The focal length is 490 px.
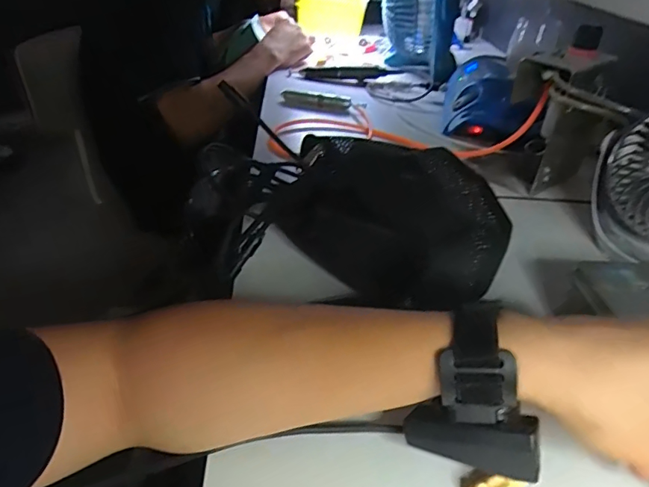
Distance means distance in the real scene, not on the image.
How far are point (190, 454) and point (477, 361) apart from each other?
0.550ft

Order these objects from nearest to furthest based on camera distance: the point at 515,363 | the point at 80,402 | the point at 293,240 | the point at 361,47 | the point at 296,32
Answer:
the point at 515,363
the point at 80,402
the point at 293,240
the point at 296,32
the point at 361,47

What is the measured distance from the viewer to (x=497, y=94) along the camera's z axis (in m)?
0.681

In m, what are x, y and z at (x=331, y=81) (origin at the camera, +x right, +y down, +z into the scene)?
(0.013, -0.291, 0.879)

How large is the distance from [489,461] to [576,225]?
37.8 centimetres

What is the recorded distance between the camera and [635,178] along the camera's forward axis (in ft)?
1.482

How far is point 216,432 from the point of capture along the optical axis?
0.894ft

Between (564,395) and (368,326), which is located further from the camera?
(368,326)

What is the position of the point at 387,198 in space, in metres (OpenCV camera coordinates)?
(0.055, -0.040, 0.431)

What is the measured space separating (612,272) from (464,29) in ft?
3.549

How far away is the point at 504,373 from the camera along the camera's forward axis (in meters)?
0.228

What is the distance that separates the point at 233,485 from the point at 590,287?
29.0 centimetres

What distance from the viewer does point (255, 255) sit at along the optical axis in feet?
1.322

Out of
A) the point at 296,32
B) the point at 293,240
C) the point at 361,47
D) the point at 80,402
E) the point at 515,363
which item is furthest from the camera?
the point at 361,47

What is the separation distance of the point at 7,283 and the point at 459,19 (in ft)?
4.225

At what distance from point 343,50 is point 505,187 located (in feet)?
2.079

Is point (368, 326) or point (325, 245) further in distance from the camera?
point (325, 245)

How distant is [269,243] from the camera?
1.348ft

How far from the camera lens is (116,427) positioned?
0.860ft

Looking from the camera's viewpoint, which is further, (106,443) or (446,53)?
(446,53)

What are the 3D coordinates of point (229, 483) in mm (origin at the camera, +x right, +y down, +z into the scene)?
(-54, 137, 279)

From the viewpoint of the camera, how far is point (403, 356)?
0.251 meters

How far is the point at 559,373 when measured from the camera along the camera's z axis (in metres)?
0.231
